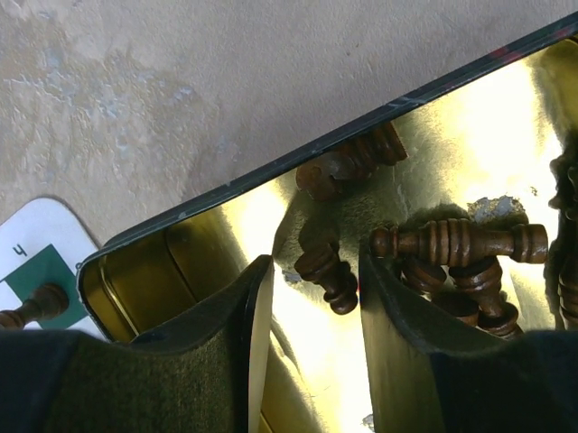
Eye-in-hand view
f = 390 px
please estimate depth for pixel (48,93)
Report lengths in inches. around 6.7 in
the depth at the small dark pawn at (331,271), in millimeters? around 146 mm
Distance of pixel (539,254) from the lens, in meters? around 0.121 m
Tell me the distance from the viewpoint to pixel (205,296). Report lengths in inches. around 6.8 in
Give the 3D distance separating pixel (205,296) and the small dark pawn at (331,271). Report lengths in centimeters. around 6.1 cm
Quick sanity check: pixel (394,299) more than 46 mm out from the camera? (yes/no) yes
